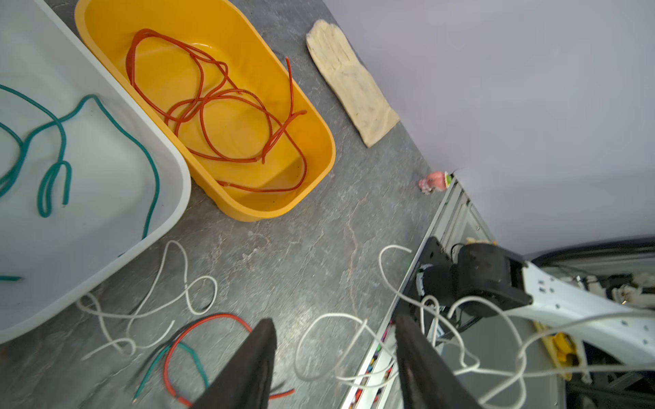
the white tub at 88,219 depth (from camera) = 0.197 meters
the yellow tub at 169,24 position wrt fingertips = Left by 0.180 meters, up by 0.138 meters, forward by 0.257 meters
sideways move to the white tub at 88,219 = Left by 0.207 meters
